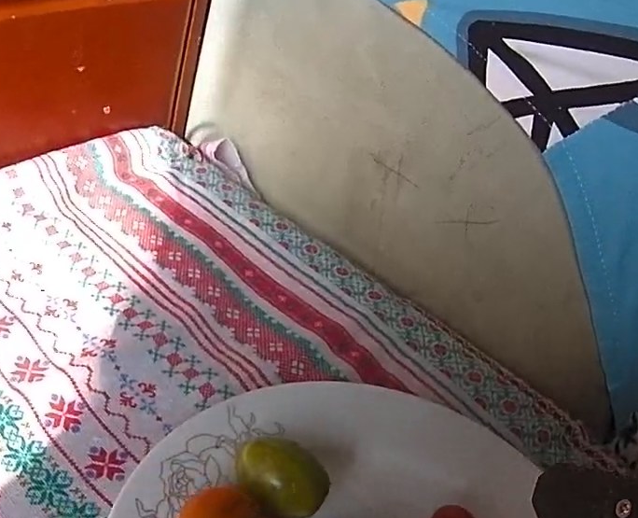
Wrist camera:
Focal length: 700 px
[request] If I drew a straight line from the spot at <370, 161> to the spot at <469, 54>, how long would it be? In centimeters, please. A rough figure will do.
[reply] ~9 centimetres
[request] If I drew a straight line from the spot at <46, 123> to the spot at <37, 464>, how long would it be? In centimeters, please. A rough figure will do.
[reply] ~20 centimetres
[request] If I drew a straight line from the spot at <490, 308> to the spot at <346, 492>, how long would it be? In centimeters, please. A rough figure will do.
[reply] ~13 centimetres
